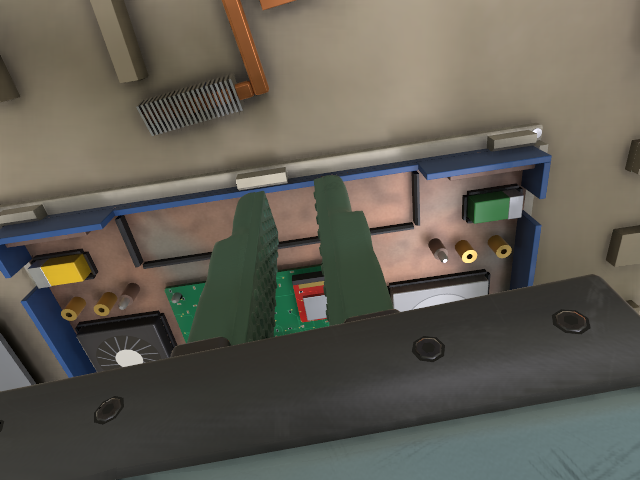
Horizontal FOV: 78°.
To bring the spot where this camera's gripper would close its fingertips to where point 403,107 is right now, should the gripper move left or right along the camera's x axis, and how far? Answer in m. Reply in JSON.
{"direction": "right", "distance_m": 0.050}

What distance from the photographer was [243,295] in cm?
9.9

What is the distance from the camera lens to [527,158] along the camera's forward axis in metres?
0.178

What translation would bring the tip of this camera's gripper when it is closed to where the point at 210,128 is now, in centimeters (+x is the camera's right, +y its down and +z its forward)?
(-4.3, -4.1, 3.9)

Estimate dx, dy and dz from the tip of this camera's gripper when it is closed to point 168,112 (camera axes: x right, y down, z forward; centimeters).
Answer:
(-5.8, -4.4, 2.6)

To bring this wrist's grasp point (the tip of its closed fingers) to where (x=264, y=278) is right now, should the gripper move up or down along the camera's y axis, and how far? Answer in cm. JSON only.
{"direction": "down", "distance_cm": 2.4}

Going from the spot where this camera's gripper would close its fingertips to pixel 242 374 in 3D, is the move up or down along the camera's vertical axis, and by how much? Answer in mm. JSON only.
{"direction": "down", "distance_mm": 34}

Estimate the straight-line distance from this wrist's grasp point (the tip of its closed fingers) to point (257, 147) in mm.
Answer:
60

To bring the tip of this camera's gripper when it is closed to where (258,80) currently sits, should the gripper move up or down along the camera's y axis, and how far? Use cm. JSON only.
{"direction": "up", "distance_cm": 5.7}

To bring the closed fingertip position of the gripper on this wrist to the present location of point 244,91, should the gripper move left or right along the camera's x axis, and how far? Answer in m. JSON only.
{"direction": "left", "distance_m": 0.024}

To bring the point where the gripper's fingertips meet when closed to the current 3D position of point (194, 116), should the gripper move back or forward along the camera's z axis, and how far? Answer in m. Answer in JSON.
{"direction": "forward", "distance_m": 0.027}

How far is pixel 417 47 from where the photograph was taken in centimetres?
17.9

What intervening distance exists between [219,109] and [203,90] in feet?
0.038

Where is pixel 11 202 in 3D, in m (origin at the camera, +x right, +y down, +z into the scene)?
(-0.158, -0.019, 0.204)

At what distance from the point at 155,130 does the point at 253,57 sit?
0.056 meters

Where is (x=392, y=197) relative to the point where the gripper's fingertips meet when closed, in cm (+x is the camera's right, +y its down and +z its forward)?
(4.6, -0.9, 5.1)

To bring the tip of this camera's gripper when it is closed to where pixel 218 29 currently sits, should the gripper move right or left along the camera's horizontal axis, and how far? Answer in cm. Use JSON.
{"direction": "left", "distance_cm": 3.4}

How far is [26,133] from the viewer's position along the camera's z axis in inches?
7.41

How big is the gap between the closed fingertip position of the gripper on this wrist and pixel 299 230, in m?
0.057
